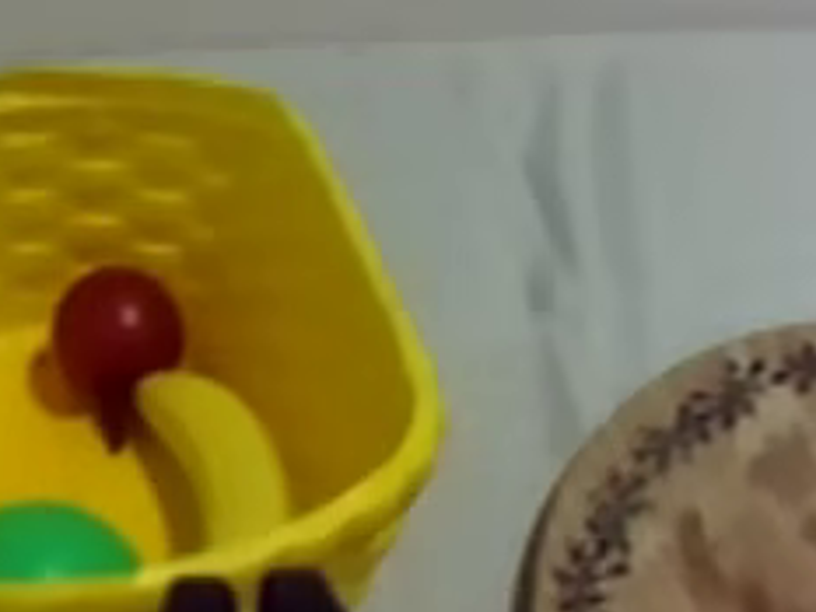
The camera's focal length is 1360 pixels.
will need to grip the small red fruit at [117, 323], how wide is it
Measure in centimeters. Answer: 4.1
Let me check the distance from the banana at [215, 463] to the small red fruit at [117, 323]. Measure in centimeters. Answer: 7.4
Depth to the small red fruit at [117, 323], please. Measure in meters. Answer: 0.508
